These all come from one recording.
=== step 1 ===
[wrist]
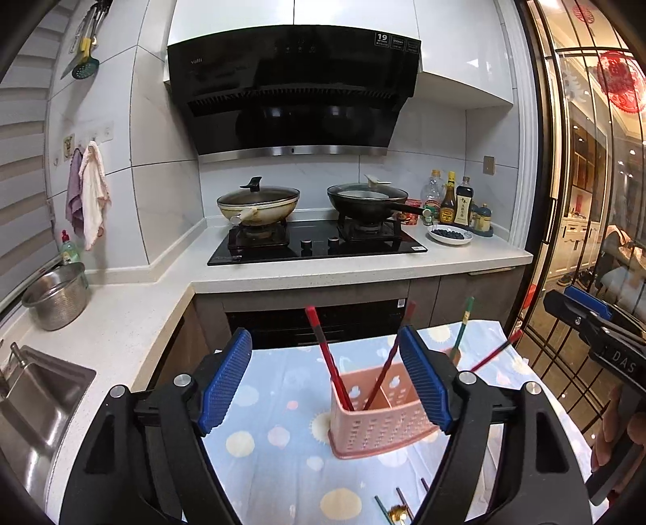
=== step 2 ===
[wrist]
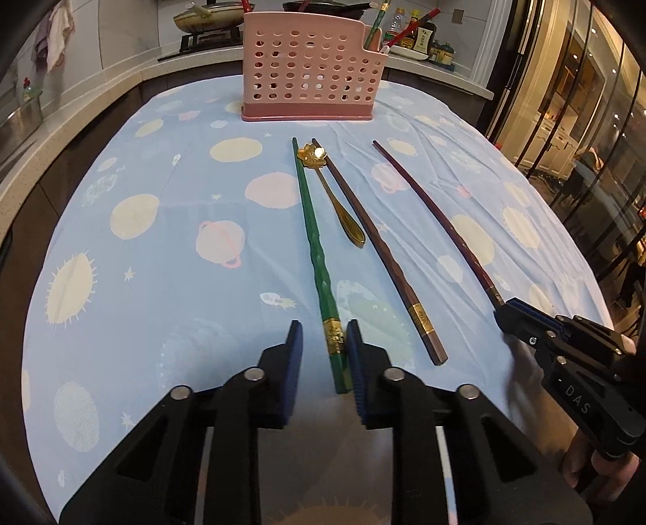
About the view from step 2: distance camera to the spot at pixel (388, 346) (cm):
12.7
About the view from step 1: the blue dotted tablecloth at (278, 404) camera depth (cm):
36.9
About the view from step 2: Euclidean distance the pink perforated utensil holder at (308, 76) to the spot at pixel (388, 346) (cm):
29.3
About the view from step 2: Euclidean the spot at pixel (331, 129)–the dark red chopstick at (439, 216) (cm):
16.4
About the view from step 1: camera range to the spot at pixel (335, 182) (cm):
116.3
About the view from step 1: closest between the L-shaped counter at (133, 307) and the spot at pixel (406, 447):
spot at pixel (406, 447)
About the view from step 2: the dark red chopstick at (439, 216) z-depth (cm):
19.7
